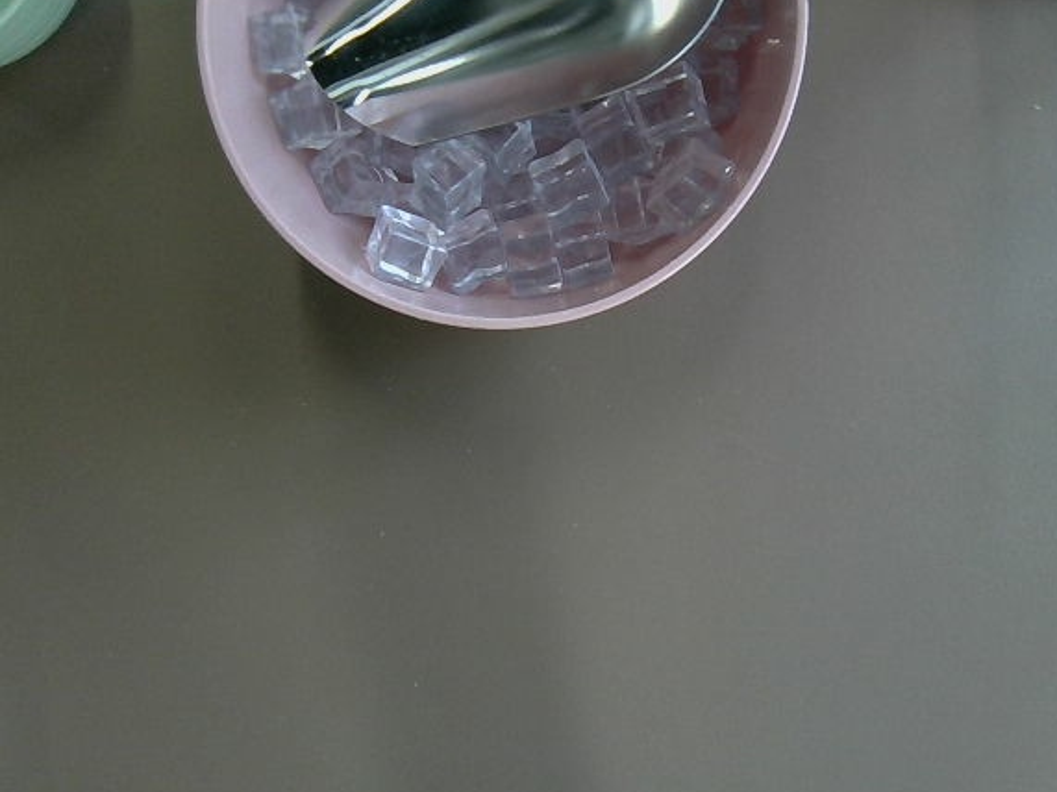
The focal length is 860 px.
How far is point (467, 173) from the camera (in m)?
0.311
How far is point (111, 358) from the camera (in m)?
0.377
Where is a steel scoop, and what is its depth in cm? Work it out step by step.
Position in the image: (426, 58)
Endpoints: (308, 60), (672, 60)
Apparent size = 672 - 308 = 364 px
True size ≈ 12.4 cm
Depth = focal length * true size / apparent size = 860 * 12.4 / 364 = 29.3 cm
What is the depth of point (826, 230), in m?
0.366
